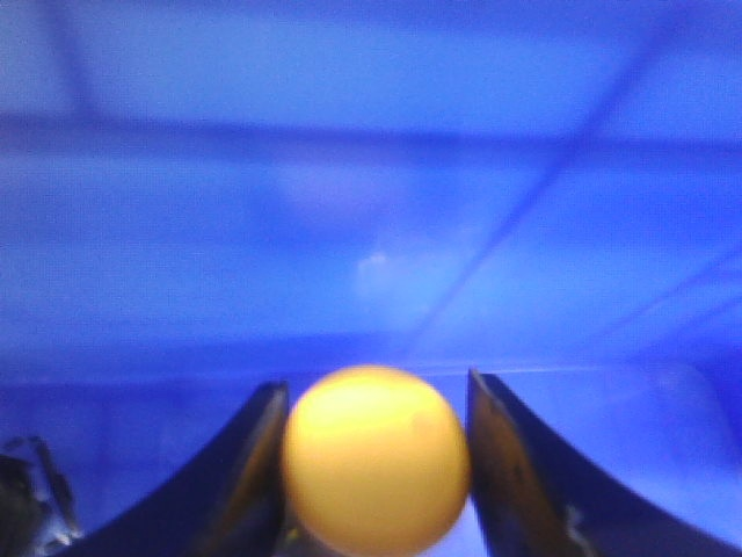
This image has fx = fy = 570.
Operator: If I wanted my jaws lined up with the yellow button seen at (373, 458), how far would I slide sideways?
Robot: left 1mm
